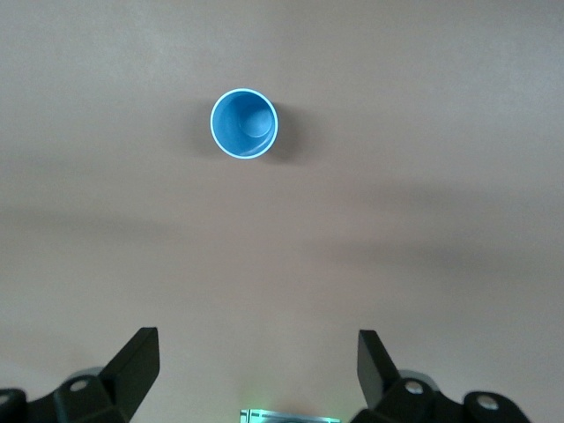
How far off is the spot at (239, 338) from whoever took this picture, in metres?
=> The spot at (239, 338) sits about 0.609 metres away.
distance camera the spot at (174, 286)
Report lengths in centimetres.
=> I'd say 58.2 centimetres.
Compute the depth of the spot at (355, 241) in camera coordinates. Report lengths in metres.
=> 0.543 metres, roughly.
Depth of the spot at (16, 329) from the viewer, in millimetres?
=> I'd estimate 624 millimetres.
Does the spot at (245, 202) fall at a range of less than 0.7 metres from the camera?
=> yes
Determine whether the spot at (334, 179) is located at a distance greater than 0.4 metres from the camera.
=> yes
